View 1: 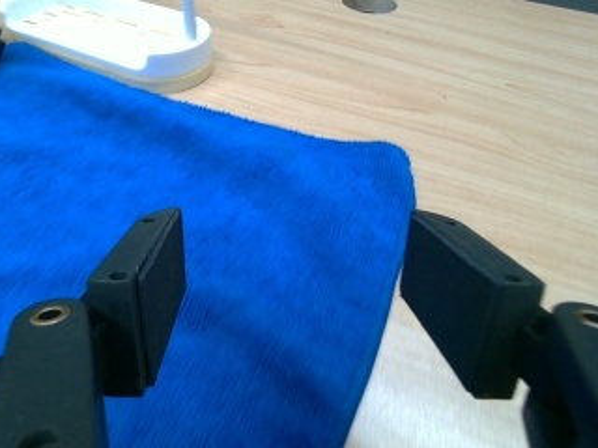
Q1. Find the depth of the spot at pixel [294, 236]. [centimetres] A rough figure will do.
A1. approximately 18 cm

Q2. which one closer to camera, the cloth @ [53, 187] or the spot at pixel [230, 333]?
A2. the spot at pixel [230, 333]

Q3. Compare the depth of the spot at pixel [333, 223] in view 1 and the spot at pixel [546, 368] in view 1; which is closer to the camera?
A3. the spot at pixel [546, 368] in view 1

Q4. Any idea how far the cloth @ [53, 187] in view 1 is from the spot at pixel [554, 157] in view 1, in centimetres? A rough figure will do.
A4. approximately 27 cm

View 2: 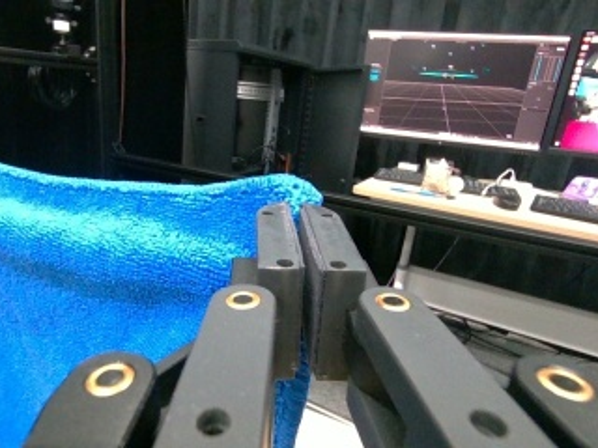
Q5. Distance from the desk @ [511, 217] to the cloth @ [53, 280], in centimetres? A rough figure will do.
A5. approximately 108 cm

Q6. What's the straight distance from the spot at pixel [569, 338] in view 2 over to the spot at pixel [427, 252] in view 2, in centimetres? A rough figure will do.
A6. approximately 59 cm

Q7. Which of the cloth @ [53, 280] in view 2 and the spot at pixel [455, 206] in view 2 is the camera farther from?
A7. the spot at pixel [455, 206] in view 2

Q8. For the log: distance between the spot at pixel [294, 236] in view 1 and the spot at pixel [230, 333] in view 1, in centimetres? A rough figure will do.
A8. approximately 5 cm

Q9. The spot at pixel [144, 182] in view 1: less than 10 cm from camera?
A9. no

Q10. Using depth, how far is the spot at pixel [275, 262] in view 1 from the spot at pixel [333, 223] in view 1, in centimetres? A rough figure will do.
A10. approximately 3 cm

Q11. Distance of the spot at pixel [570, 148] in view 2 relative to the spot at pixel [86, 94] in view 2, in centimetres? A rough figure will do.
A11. approximately 156 cm

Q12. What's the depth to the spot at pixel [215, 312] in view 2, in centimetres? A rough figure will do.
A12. approximately 7 cm

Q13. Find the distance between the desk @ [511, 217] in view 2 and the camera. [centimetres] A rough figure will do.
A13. approximately 105 cm

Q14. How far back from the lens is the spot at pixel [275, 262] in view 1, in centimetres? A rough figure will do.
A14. approximately 17 cm

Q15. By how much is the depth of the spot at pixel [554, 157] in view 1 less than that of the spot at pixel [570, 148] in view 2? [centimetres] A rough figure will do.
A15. 108 cm

